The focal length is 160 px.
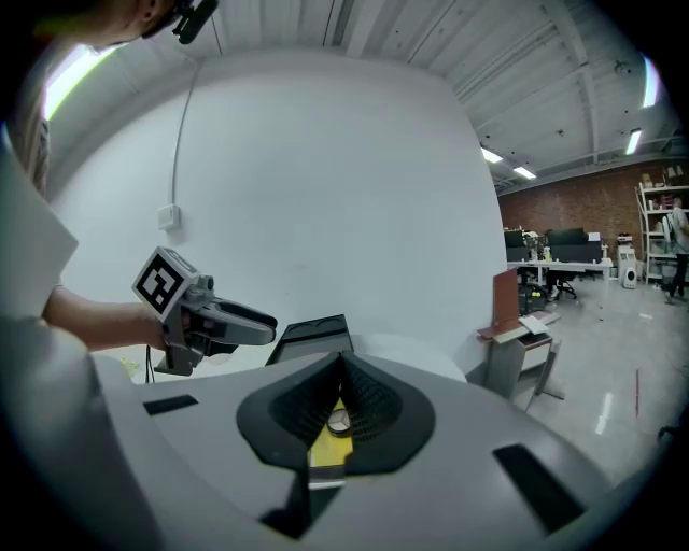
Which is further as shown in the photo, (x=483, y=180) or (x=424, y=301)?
(x=483, y=180)

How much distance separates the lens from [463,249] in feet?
2.72

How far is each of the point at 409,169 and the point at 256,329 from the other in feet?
3.00

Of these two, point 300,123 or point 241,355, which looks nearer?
point 241,355

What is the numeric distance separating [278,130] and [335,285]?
0.73 metres

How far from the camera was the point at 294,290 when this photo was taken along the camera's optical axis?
608 millimetres

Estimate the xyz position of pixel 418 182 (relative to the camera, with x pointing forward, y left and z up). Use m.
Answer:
(0.735, -0.368, 0.463)

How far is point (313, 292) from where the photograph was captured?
2.057 ft

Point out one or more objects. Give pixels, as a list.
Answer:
- compact (338, 421)

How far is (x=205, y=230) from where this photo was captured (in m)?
0.51

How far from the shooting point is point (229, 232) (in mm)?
535

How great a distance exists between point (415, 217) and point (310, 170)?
0.52 meters

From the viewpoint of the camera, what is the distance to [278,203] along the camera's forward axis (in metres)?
0.58

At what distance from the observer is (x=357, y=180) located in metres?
0.65

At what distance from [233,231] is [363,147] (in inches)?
26.77

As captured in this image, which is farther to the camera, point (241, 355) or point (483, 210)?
point (483, 210)

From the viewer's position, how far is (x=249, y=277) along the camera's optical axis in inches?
22.17

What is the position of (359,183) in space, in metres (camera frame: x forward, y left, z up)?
(0.656, -0.054, 0.388)
